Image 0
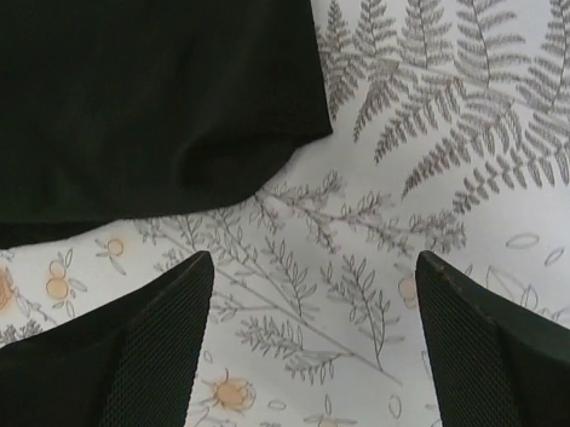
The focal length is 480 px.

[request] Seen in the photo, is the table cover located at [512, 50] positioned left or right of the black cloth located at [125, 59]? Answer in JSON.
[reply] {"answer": "right"}
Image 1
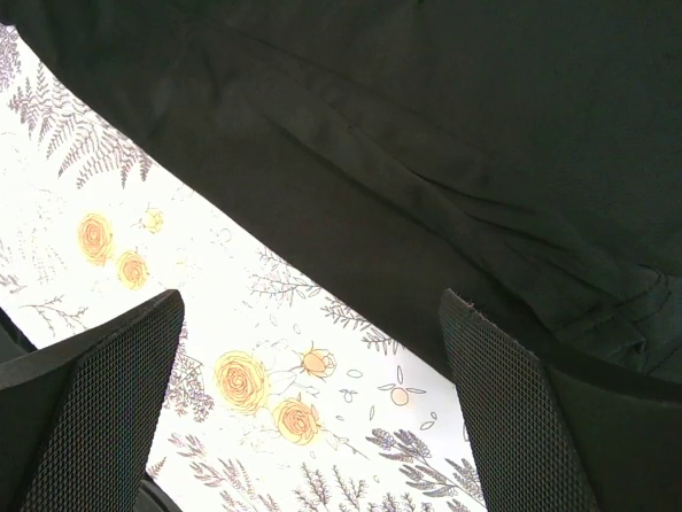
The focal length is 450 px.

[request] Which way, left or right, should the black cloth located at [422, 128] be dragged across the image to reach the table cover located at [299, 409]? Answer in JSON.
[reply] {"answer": "left"}
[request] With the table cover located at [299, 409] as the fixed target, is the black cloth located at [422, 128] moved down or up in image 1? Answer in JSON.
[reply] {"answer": "down"}
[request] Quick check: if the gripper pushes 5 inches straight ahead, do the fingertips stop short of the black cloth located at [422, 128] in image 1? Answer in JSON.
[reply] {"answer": false}
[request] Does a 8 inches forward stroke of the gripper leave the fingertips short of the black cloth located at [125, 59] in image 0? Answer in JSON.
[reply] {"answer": false}
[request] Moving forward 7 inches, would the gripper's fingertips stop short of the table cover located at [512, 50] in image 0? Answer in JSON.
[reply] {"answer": false}
